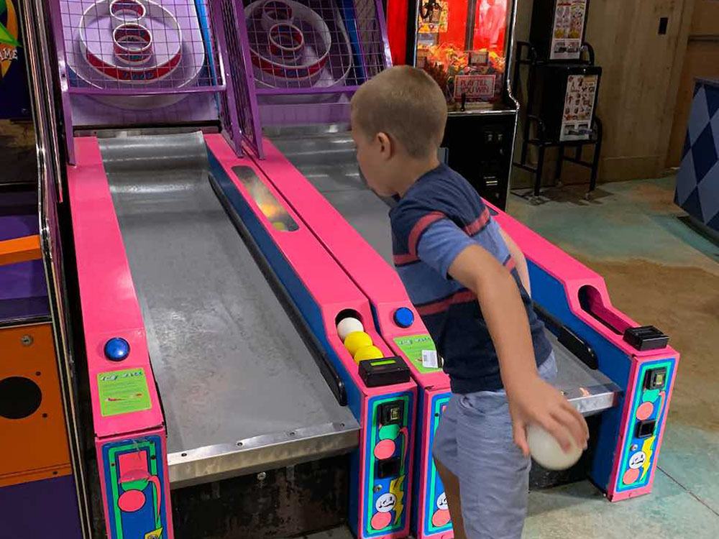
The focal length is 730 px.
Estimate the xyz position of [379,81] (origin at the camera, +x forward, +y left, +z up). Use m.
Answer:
(1.27, -0.03, 0.33)

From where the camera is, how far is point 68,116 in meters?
3.21

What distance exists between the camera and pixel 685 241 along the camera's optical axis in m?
4.96

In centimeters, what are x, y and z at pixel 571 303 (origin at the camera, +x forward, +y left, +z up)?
(253, -73, -12)

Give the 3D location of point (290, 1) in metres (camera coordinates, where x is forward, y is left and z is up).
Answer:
(4.01, 0.38, 1.48)

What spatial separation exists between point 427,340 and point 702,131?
3.64 m

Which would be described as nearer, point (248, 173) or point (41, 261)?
point (41, 261)

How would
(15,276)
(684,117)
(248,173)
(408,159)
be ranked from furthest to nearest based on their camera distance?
(684,117) > (248,173) > (15,276) > (408,159)

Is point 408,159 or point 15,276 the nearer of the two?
point 408,159

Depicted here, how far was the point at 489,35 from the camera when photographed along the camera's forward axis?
4.41 m

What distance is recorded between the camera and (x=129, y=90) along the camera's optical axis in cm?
344

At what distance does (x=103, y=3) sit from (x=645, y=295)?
3251 millimetres

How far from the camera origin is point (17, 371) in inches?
70.6

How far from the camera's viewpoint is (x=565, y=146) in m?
5.67

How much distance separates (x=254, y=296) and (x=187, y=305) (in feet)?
0.81

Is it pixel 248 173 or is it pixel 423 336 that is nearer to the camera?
pixel 423 336

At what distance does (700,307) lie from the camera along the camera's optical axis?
12.9 feet

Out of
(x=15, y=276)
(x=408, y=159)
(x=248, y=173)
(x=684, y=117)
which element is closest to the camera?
(x=408, y=159)

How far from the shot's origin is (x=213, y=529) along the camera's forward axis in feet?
6.63

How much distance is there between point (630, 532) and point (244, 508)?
3.85 feet

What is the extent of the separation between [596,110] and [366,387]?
4.80 meters

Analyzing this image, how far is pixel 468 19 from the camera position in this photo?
14.4 feet

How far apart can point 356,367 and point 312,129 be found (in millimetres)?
2265
